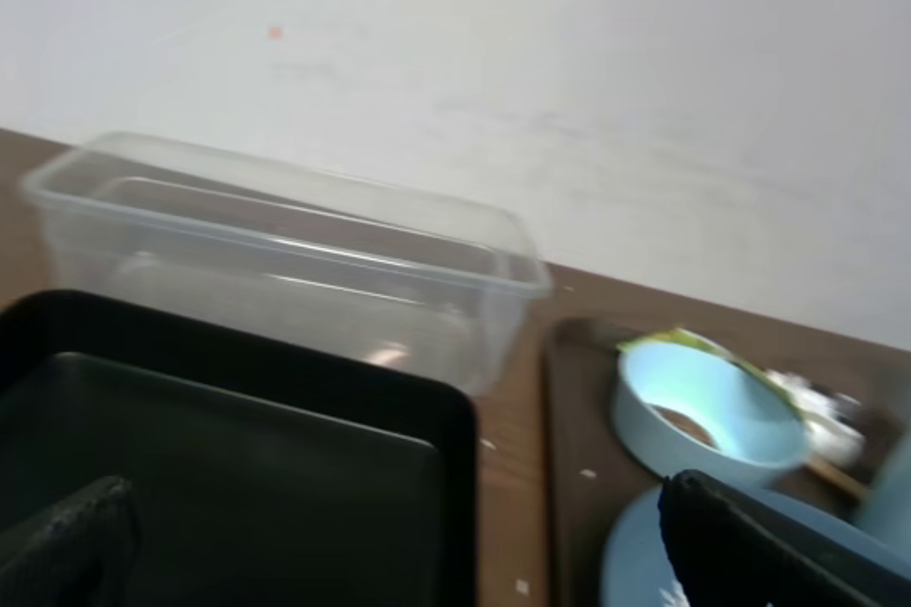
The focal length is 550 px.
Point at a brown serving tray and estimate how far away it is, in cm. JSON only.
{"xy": [592, 493], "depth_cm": 33.3}
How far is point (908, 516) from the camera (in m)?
0.312
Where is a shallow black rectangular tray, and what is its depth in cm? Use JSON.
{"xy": [293, 451], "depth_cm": 31.4}
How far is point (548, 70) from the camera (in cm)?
52.9
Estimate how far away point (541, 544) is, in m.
0.296
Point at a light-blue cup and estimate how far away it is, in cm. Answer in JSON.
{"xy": [679, 380], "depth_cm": 41.4}
